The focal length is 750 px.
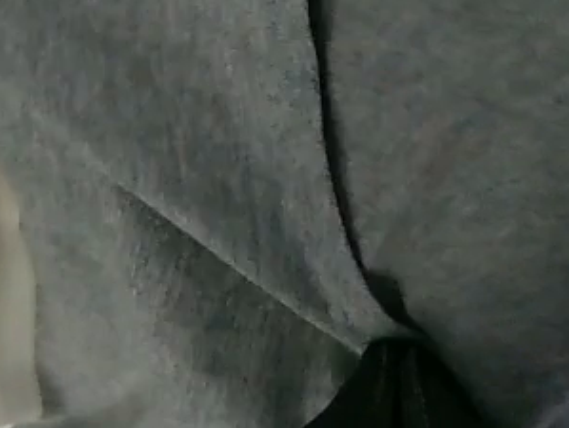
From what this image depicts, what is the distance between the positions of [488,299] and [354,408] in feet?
0.092

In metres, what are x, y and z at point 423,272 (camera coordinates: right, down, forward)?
(0.022, 0.009, 0.116)

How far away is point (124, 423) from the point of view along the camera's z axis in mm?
220

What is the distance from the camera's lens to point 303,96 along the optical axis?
0.112 m

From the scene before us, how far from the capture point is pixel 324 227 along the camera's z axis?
123 millimetres

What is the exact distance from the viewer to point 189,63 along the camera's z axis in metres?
0.120

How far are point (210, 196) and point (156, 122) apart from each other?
15 millimetres

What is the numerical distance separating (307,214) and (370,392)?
32 millimetres

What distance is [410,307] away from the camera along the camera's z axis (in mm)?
121

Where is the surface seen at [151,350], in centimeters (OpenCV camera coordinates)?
(-2.8, 2.9, 16.8)

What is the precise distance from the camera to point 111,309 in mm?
181

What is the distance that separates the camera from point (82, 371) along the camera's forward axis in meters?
0.214

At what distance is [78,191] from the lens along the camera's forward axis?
0.157 m

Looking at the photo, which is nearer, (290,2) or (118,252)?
(290,2)

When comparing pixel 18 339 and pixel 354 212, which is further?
pixel 18 339

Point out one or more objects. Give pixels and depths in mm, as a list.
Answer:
- grey cloth (164,21): 118 mm

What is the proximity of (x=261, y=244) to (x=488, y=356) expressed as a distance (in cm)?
4.2
